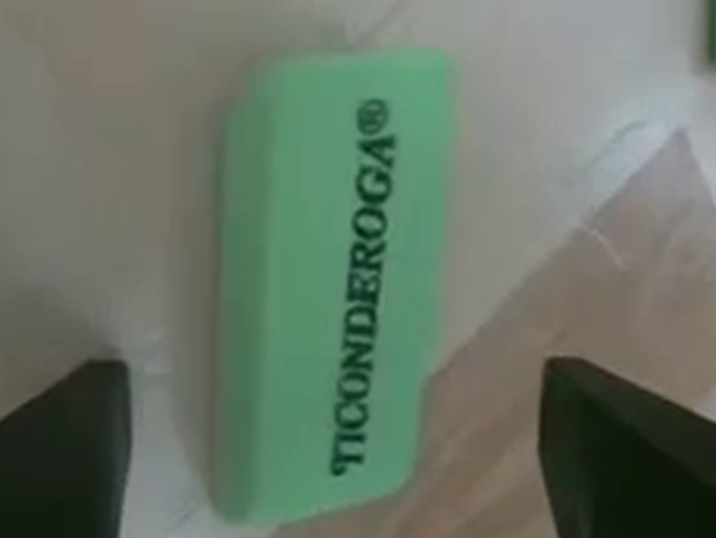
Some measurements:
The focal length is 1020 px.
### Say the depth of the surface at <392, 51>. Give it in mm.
96 mm or so.

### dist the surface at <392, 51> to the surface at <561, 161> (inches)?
About 1.1 in, straight-line.

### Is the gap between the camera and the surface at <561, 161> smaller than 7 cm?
nope

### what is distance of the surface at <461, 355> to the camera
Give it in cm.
12.0 cm.

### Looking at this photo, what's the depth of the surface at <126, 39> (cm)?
About 8.2 cm.

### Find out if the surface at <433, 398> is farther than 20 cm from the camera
nope

